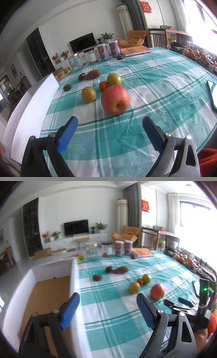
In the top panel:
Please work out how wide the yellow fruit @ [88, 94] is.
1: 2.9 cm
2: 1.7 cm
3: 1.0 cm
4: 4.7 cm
4: 4.7 cm
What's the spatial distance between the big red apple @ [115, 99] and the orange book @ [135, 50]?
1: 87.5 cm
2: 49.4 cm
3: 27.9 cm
2: 49.4 cm
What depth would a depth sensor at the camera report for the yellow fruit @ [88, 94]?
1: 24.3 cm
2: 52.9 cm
1: 24.3 cm
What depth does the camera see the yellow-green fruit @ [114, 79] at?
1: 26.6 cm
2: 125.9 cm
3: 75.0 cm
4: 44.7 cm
1: 26.6 cm
